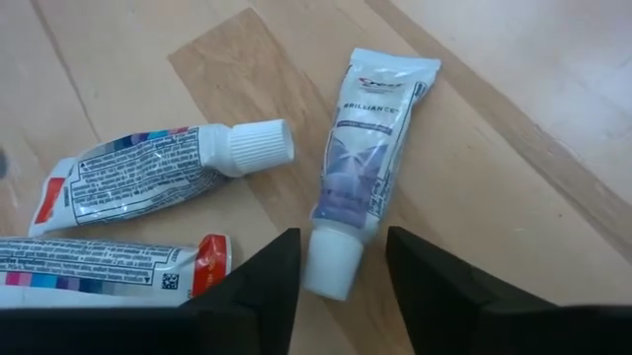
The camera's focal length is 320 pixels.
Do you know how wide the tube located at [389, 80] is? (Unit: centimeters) Maybe 2.5 cm.
